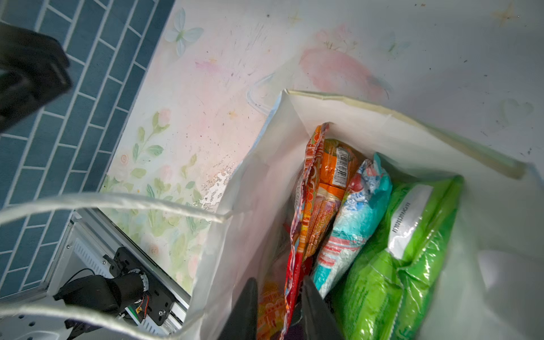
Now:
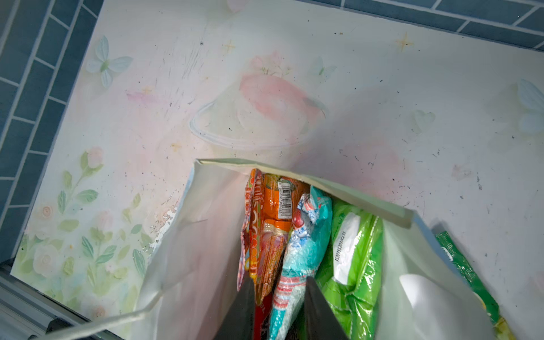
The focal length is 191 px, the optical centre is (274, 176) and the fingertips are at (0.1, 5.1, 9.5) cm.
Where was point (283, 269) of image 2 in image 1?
[333, 230]
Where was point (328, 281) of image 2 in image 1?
[380, 253]
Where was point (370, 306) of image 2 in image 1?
[425, 286]
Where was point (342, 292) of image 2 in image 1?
[394, 266]
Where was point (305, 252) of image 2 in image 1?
[360, 217]
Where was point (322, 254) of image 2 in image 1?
[375, 226]
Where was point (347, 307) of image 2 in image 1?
[398, 281]
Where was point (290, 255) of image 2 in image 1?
[344, 217]
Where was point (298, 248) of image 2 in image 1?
[353, 212]
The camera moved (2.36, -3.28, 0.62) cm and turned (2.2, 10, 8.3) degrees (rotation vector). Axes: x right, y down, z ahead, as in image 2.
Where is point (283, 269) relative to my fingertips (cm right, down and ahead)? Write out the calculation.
Match in image 1: (333, 230)
Lens distortion: small
With the camera's turn undone = (333, 230) rotated by (-2.2, -10, -8.3) degrees = (306, 229)
Parallax in y = 229 - 269 = -40 px
Pixels from centre = 229 - 176 = 53 px
Depth = (focal length × move down - pixels from centre × move ahead) / parallax = (191 × (-3.28) - 53 × 0.62) / (-40) = (-626.48 - 32.86) / (-40) = -659.34 / (-40) = 16.5 cm
Right of the camera ≈ 0.8 cm
Down from the camera ≈ 7.5 cm
From the fingertips = (right, down, depth) - fingertips = (0.8, 7.5, 16.5) - (0.1, 5.1, 9.5) = (0.7, 2.4, 7.0) cm
Is that point where the fingertips would close? no
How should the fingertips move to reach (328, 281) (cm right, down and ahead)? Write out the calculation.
Match in image 1: (380, 253)
Lens distortion: small
With the camera's turn undone = (380, 253) rotated by (-2.2, -10, -8.3) degrees = (351, 242)
Parallax in y = 242 - 281 = -39 px
Pixels from centre = 242 - 176 = 66 px
Depth = (focal length × move down - pixels from centre × move ahead) / parallax = (191 × (-3.28) - 66 × 0.62) / (-39) = (-626.48 - 40.92) / (-39) = -667.4 / (-39) = 17.1 cm
Right of the camera ≈ 4.9 cm
Down from the camera ≈ 8.8 cm
From the fingertips = (right, down, depth) - fingertips = (4.9, 8.8, 17.1) - (0.1, 5.1, 9.5) = (4.8, 3.7, 7.6) cm
Is that point where the fingertips would close? no
